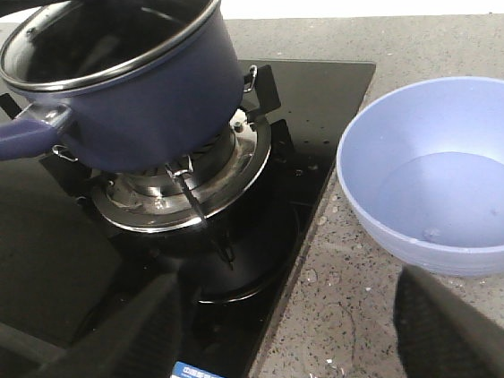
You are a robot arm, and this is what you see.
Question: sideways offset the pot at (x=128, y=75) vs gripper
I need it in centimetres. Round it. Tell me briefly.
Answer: Should be 10 cm to the left.

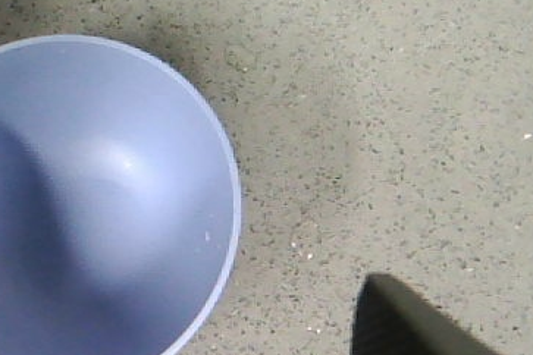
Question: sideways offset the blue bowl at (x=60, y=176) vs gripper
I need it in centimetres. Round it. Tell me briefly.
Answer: Should be 5 cm to the left.

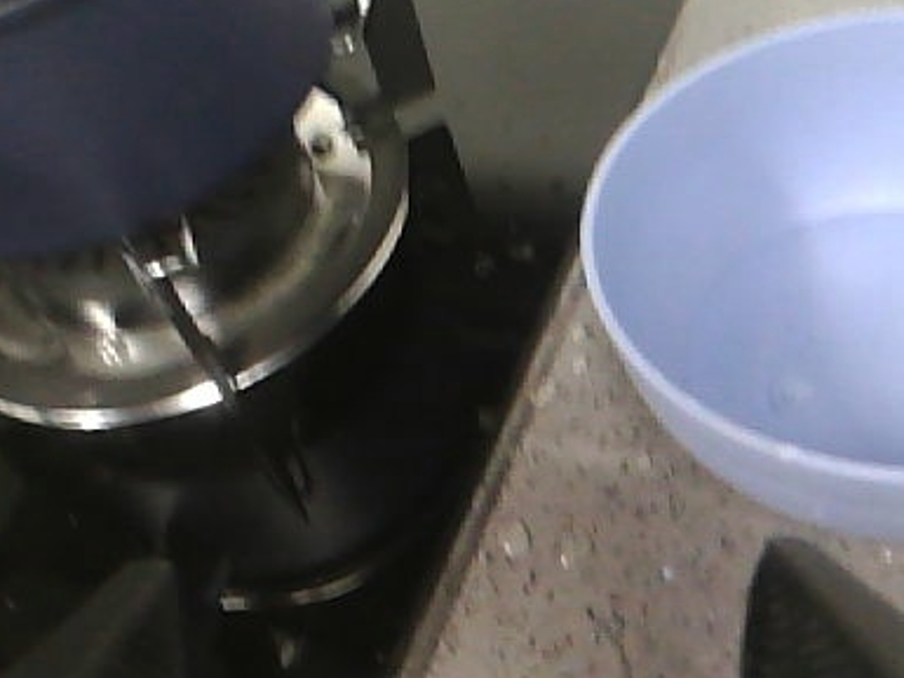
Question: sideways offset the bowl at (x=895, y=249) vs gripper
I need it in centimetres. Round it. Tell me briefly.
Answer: Should be 12 cm to the right.

